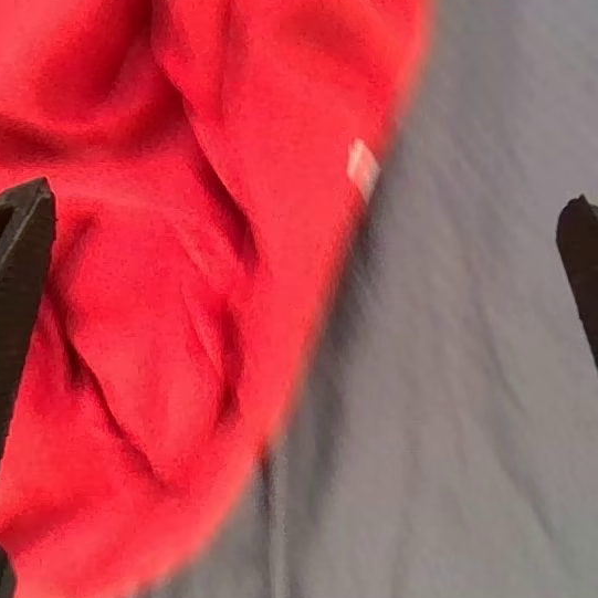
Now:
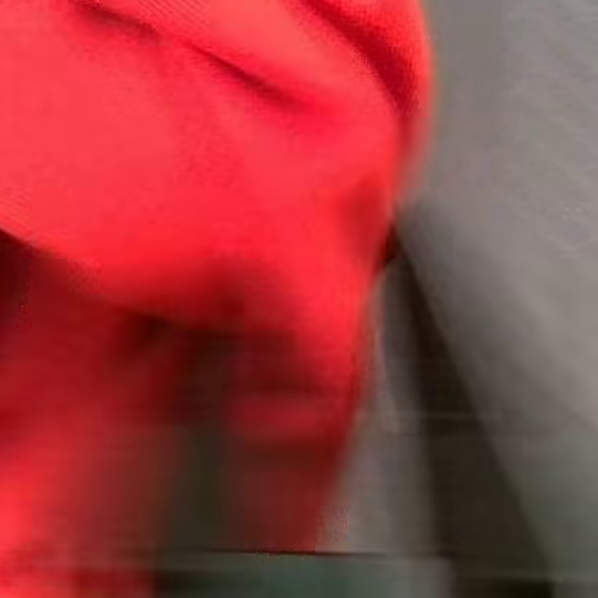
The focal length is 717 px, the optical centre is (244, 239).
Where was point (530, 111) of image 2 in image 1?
[544, 36]
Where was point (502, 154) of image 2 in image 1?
[524, 64]
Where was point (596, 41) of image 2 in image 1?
out of view
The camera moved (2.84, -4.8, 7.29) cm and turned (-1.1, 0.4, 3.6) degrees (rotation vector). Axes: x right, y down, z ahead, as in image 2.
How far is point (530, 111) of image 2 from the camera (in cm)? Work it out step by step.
Match in image 1: (544, 36)
Lens distortion: small
With the camera's turn undone = (544, 36) rotated by (1.1, -0.4, -3.6) degrees = (526, 3)
Parallax in y = 3 - 111 = -108 px
Pixels from centre = 3 - 239 = -236 px
Depth = (focal length * move down - pixels from centre * move ahead) / parallax = (717 * (-4.8) - (-236) * 7.29) / (-108) = (-3441.6 - (-1720.44)) / (-108) = -1721.16 / (-108) = 15.9 cm
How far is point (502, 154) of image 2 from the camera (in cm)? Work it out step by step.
Match in image 1: (524, 64)
Lens distortion: small
With the camera's turn undone = (524, 64) rotated by (1.1, -0.4, -3.6) degrees = (508, 33)
Parallax in y = 33 - 154 = -121 px
Pixels from centre = 33 - 239 = -206 px
Depth = (focal length * move down - pixels from centre * move ahead) / parallax = (717 * (-4.8) - (-206) * 7.29) / (-121) = (-3441.6 - (-1501.74)) / (-121) = -1939.86 / (-121) = 16.0 cm
